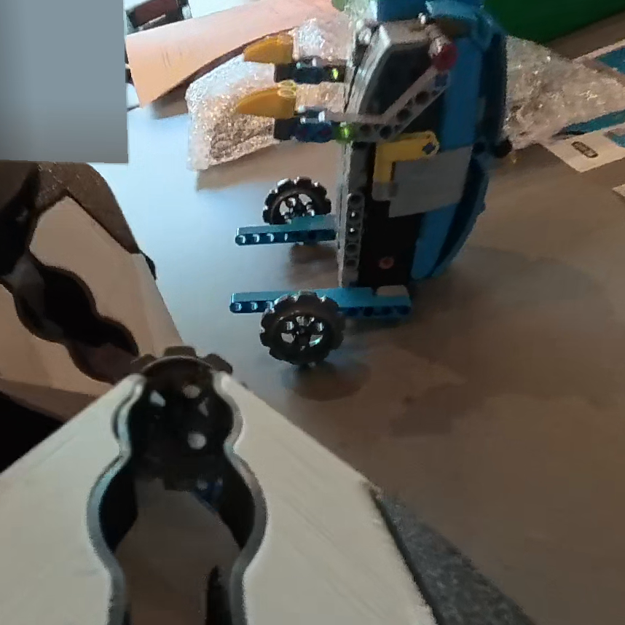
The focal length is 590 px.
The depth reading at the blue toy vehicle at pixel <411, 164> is 27.2 centimeters.
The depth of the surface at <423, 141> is 26.6 centimeters.
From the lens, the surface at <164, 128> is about 61.2 centimeters away.
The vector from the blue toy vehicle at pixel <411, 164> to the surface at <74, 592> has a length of 23.5 centimeters.
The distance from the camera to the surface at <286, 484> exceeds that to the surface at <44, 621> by 3.3 centimeters.
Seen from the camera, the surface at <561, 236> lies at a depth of 34.0 centimeters.
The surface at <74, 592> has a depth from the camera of 6.6 centimeters.
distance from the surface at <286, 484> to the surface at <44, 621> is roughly 4.4 centimeters
